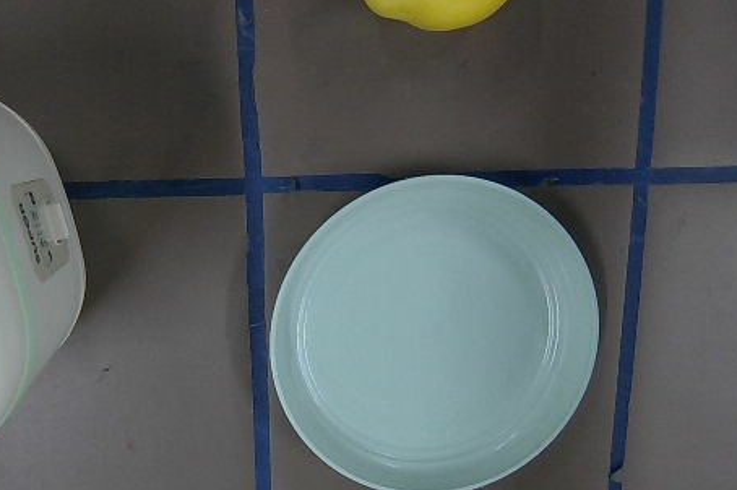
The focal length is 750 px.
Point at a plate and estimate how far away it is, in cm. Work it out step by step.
Location: (434, 335)
Edge pixels: (316, 454), (553, 217)
Apparent size = √((553 − 316)² + (454 − 217)²) = 335 px
True size ≈ 20.2 cm
Distance from the camera = focal length × true size ÷ apparent size = 750 × 20.2 ÷ 335 = 45.2 cm
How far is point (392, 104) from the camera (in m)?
0.44
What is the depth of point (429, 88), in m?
0.44
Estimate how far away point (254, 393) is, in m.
0.48
